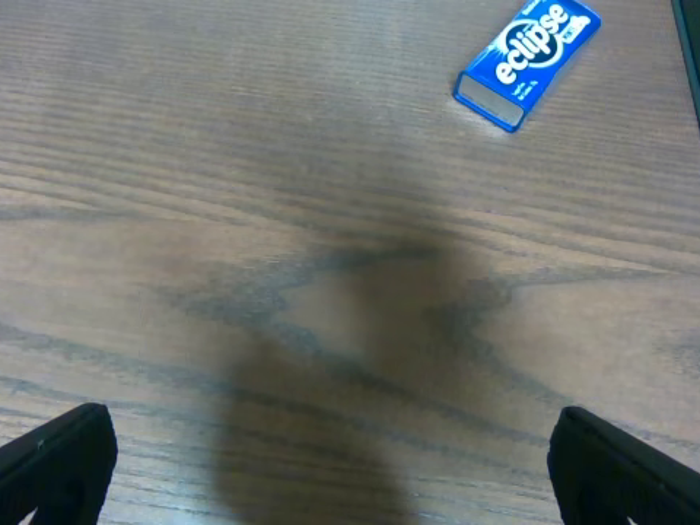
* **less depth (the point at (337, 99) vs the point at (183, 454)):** the point at (183, 454)
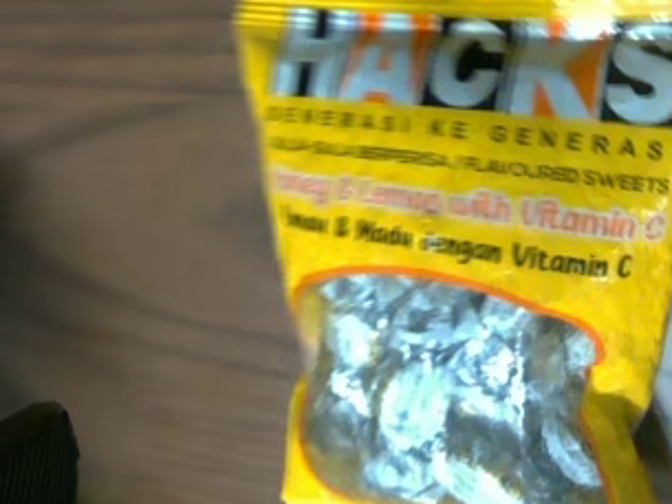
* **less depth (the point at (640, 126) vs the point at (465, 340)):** the point at (640, 126)
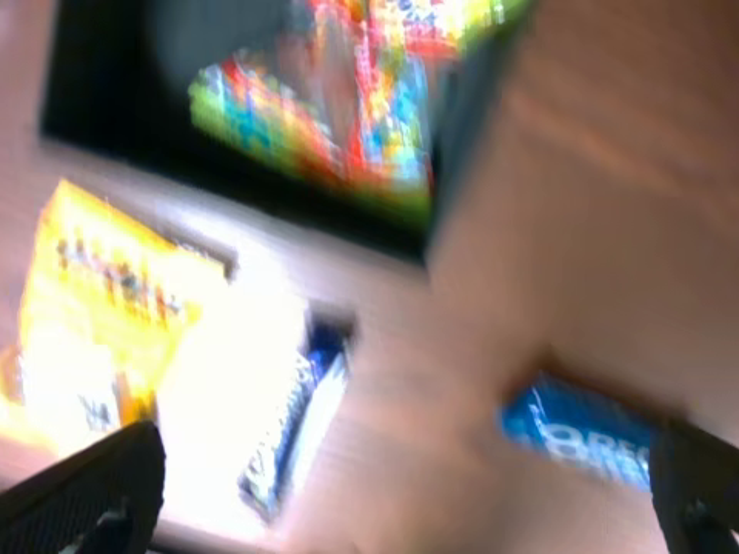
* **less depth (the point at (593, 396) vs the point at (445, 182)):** the point at (445, 182)
